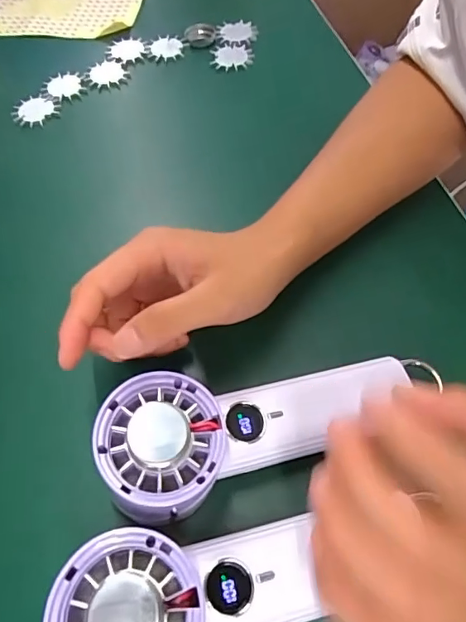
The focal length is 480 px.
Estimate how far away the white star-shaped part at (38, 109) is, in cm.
45.4
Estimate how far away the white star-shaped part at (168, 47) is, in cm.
49.4
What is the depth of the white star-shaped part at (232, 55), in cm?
48.4
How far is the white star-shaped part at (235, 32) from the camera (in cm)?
50.2
